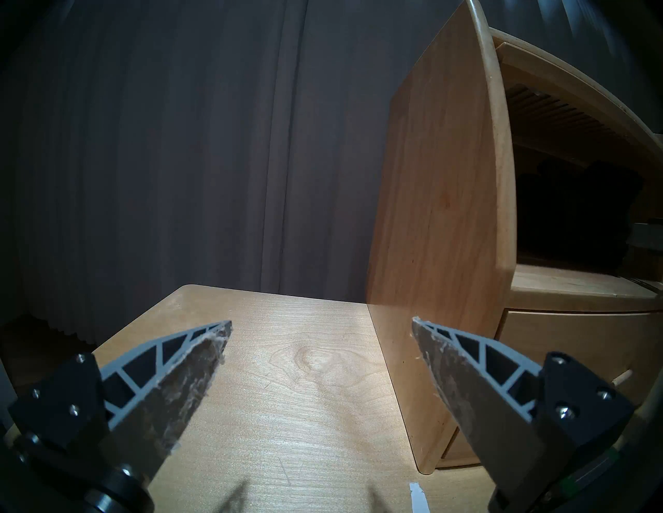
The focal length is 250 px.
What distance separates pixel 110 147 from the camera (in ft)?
2.95

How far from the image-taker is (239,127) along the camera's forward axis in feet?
2.94

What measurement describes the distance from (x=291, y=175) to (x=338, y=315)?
0.66 meters

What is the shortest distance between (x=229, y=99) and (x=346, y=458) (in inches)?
42.72

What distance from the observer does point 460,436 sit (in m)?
0.17

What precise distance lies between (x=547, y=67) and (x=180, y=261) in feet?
3.88

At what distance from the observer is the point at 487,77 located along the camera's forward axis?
0.14 m

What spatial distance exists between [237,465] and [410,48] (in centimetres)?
123.1

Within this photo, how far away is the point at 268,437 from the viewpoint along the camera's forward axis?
208 mm

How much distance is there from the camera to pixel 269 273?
1.03 metres

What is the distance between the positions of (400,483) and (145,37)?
1509mm

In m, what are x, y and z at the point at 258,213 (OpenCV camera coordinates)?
(-0.268, -0.161, 0.967)

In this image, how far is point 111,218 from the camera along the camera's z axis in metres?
0.97

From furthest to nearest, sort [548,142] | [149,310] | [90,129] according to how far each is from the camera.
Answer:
[90,129] > [149,310] > [548,142]

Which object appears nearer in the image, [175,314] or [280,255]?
[175,314]

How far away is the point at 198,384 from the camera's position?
80 mm

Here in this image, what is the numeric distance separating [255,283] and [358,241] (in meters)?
0.46

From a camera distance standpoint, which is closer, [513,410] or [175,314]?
[513,410]

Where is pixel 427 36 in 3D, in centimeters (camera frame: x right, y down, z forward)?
(38.8, -85.0, 83.0)

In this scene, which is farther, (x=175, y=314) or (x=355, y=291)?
(x=355, y=291)

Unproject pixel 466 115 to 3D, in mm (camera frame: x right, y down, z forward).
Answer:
(105, -106, 174)

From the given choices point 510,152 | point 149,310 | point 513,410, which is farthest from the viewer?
point 149,310

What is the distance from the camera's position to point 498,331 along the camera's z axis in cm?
14.4
